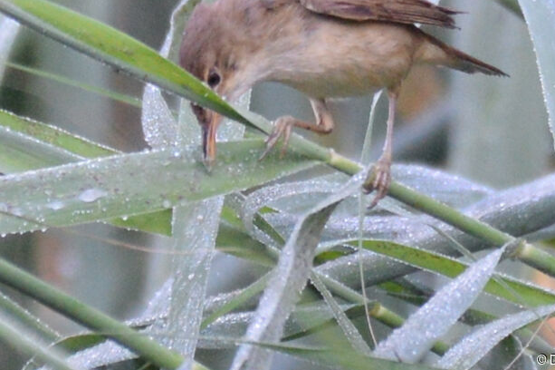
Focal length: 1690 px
[INFO] the bird near 317,49 → the surface at 163,166 length: 167 millimetres.
[INFO] the bird near 317,49 z-depth: 572 millimetres.
[INFO] the surface at 49,211 range from camera: 399 millimetres.
[INFO] the surface at 365,22–the surface at 49,211 distance: 208 millimetres.
